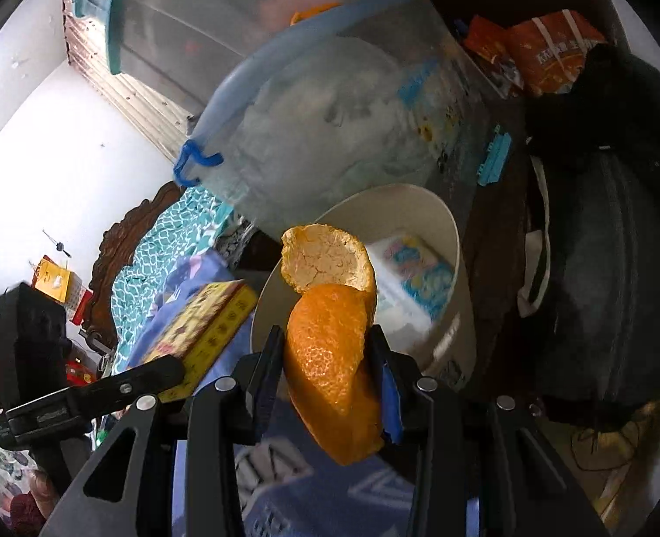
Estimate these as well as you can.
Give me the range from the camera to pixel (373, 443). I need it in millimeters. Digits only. 89
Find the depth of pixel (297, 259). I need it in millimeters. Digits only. 147
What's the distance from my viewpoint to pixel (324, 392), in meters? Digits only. 0.088
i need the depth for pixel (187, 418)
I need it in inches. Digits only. 2.4
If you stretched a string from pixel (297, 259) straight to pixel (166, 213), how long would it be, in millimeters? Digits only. 2292
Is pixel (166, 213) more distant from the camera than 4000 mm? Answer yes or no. no
